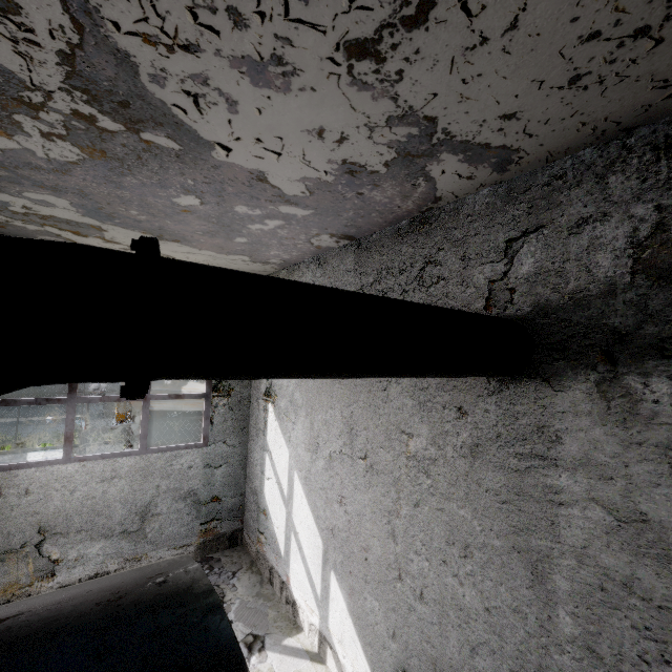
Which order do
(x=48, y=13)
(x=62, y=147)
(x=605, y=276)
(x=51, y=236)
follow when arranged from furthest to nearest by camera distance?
1. (x=51, y=236)
2. (x=62, y=147)
3. (x=605, y=276)
4. (x=48, y=13)

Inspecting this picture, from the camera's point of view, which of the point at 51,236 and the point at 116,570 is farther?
the point at 116,570

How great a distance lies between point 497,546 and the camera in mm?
3328

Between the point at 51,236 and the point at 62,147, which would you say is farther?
the point at 51,236

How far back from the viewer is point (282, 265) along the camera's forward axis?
7422mm

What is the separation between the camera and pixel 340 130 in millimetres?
2832

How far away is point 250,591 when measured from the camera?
6977 millimetres

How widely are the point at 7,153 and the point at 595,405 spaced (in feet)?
19.8

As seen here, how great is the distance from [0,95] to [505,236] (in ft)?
14.8

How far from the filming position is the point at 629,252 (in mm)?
2637

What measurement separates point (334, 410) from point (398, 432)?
150 centimetres

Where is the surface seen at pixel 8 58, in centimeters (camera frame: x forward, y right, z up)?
(225, -219, 186)

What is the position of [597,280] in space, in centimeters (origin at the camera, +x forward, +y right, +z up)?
(279, 218, 46)

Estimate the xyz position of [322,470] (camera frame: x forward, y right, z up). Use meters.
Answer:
(5.88, -0.23, -2.36)

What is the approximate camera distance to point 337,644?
525 centimetres

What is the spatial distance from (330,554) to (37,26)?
673 centimetres

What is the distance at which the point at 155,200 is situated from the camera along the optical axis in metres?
4.36

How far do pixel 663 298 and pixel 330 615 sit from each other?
618 centimetres

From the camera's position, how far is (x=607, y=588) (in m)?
2.61

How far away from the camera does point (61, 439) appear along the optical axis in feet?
56.1

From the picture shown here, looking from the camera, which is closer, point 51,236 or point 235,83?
point 235,83

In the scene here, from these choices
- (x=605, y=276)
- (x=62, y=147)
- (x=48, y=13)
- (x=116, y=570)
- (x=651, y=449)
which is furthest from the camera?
(x=116, y=570)

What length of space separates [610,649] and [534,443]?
1527 millimetres
